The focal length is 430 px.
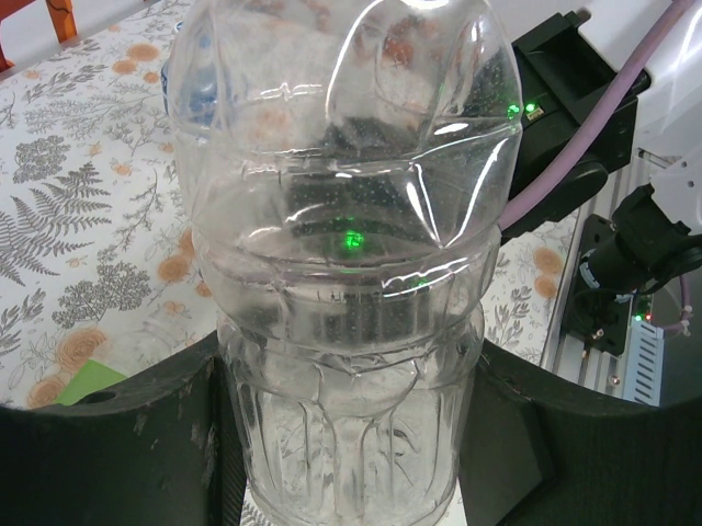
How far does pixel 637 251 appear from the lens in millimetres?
436

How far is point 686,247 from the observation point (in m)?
0.40

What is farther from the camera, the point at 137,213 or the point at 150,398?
the point at 137,213

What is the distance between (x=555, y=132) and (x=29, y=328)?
1.401ft

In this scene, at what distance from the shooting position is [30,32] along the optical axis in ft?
1.83

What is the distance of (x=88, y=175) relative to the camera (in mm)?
466

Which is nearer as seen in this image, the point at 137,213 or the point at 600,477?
the point at 600,477

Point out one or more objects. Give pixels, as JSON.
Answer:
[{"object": "bottle", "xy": [346, 219]}]

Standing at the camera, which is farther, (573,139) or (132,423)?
(573,139)

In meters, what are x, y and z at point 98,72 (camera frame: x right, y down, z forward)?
(-0.323, -0.249, 0.552)

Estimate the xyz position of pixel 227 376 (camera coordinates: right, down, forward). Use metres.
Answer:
(-0.028, 0.027, 0.102)

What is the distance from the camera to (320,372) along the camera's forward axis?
6.5 centimetres

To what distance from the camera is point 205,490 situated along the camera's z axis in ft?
0.29

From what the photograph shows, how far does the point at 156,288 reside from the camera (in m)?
0.41

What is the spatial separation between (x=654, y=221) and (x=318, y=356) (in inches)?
18.17

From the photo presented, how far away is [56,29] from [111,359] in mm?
500

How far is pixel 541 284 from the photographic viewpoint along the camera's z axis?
0.51 metres
